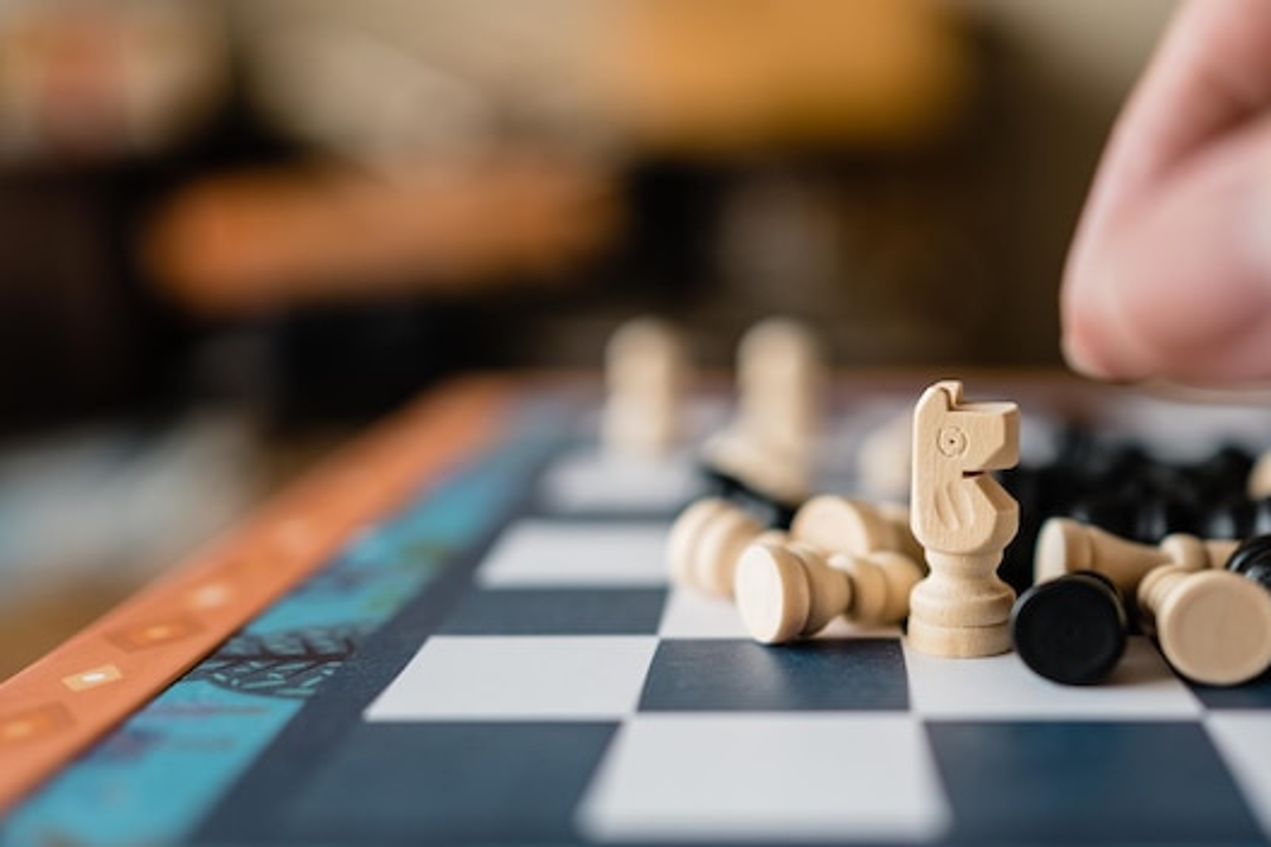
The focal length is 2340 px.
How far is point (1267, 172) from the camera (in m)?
0.202
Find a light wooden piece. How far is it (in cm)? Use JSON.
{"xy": [961, 520], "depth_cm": 26.0}
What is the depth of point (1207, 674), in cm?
24.9
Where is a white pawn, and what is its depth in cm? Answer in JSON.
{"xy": [819, 588], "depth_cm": 26.7}
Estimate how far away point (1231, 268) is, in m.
0.204
